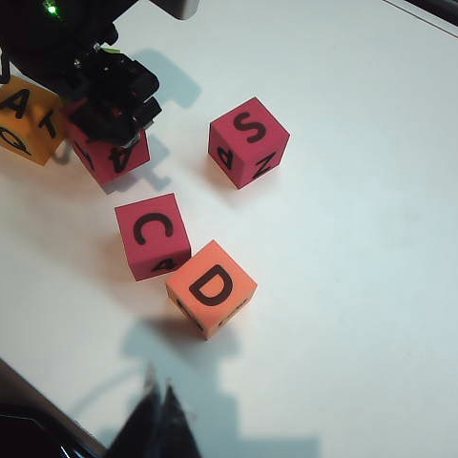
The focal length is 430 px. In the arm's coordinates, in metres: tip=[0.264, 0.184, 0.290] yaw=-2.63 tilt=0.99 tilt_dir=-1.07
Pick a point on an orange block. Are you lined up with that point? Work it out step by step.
Orange block: at (210, 286)
Going straight down, the gripper lands at: (183, 421)
Error right in the image ≈ 0.018 m
Error up in the image ≈ 0.092 m
Image right, in the arm's axes = (cos(yaw), sin(yaw)) = (cos(-2.63), sin(-2.63)) = (-0.872, -0.490)
Image up, in the arm's axes = (-sin(yaw), cos(yaw)) = (0.490, -0.872)
Move = error right * image right + error up * image up = 0.018 * (-0.872, -0.490) + 0.092 * (0.490, -0.872) = (0.029, -0.089) m
New position = tip + move = (0.264, 0.184) + (0.029, -0.089) = (0.293, 0.095) m
Distance to move = sqrt(0.029^2 + (-0.089)^2) = 0.094 m
Lined up (within 0.02 m)? 0.094 >= 0.02, so no
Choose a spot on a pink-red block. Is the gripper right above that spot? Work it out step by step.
Pink-red block: at (248, 140)
Going straight down, the gripper lands at: (183, 421)
Error right in the image ≈ 0.049 m
Error up in the image ≈ 0.222 m
Image right, in the arm's axes = (cos(yaw), sin(yaw)) = (cos(-2.63), sin(-2.63)) = (-0.872, -0.490)
Image up, in the arm's axes = (-sin(yaw), cos(yaw)) = (0.490, -0.872)
Move = error right * image right + error up * image up = 0.049 * (-0.872, -0.490) + 0.222 * (0.490, -0.872) = (0.066, -0.218) m
New position = tip + move = (0.264, 0.184) + (0.066, -0.218) = (0.330, -0.034) m
Distance to move = sqrt(0.066^2 + (-0.218)^2) = 0.228 m
Lined up (within 0.02 m)? 0.228 >= 0.02, so no
